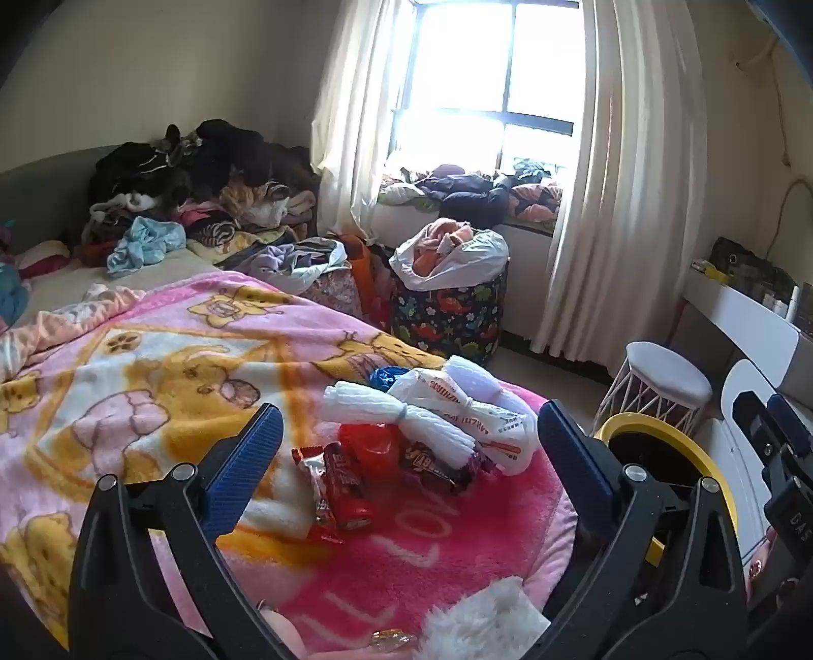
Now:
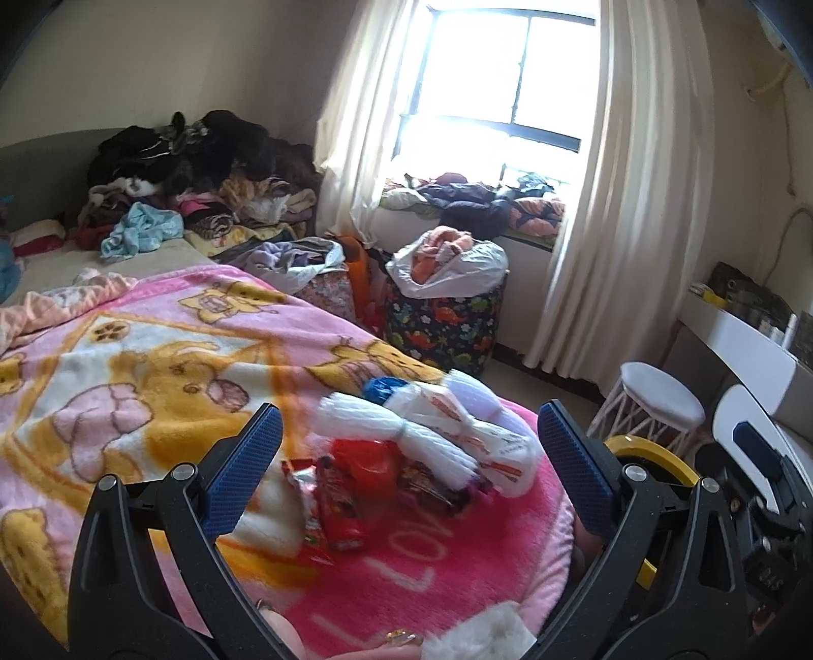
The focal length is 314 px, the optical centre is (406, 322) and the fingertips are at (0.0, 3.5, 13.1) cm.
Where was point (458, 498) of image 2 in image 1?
[460, 477]
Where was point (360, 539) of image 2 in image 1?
[368, 518]
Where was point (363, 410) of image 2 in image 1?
[364, 396]
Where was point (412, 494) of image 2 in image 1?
[415, 474]
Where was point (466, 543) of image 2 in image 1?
[470, 520]
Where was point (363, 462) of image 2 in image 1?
[367, 444]
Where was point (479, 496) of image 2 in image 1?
[481, 475]
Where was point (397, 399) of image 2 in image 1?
[398, 385]
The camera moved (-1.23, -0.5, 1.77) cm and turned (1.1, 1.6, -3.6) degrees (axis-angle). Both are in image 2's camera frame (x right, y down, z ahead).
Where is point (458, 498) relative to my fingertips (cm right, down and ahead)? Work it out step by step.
Match in image 1: (460, 477)
Lens distortion: too large to triangulate
Depth ≈ 24.7 cm
Right of the camera ≈ 4.7 cm
Down from the camera ≈ 15.8 cm
Offset = (right, down, depth) - fingertips = (4.7, 15.8, 24.7) - (0.0, 3.5, 13.1) = (4.7, 12.3, 11.6) cm
Is that point where the fingertips would close? no
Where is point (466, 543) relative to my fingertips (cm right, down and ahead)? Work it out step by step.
Match in image 1: (470, 520)
Lens distortion: too large to triangulate
Depth ≈ 22.2 cm
Right of the camera ≈ 5.2 cm
Down from the camera ≈ 19.4 cm
Offset = (right, down, depth) - fingertips = (5.2, 19.4, 22.2) - (0.0, 3.5, 13.1) = (5.2, 15.9, 9.1) cm
Is that point where the fingertips would close? no
